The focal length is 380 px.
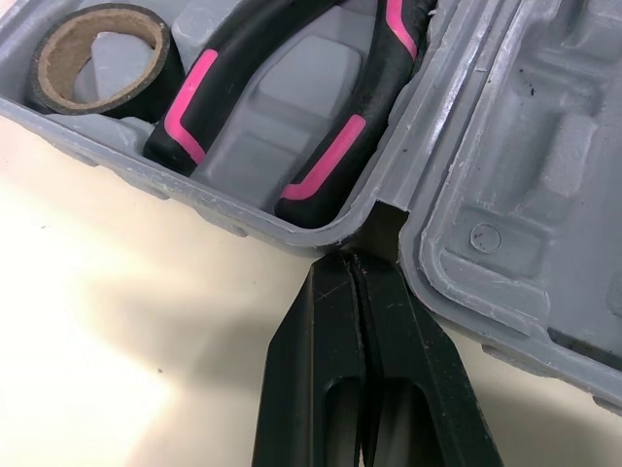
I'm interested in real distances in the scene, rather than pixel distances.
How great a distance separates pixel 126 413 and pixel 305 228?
0.216 ft

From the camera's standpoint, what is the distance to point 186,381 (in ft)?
0.318

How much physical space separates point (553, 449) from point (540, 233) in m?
0.050

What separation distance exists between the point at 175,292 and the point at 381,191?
0.204ft

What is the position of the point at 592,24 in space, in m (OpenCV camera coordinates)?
(0.084, -0.062, 0.113)

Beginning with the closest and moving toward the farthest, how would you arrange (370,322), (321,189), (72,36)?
(370,322) → (321,189) → (72,36)

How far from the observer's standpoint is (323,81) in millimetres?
111

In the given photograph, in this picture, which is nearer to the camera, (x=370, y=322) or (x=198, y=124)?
(x=370, y=322)

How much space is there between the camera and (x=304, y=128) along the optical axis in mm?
106

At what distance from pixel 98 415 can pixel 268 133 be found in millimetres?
86

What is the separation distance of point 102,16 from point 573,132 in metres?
0.139

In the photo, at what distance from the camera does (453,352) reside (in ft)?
0.199

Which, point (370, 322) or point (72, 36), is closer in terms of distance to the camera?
point (370, 322)

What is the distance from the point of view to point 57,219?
0.115 metres

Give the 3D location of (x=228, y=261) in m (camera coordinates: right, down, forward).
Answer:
(-0.023, 0.008, 0.104)

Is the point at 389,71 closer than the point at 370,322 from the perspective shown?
No

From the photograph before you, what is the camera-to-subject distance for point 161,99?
0.108 meters

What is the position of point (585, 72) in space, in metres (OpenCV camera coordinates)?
(0.081, -0.047, 0.112)

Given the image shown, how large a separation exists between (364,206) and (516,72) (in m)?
0.071

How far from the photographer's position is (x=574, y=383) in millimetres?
73

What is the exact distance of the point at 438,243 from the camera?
79mm

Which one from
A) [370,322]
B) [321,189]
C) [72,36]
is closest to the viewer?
[370,322]

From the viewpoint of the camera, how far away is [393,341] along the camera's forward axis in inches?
2.40
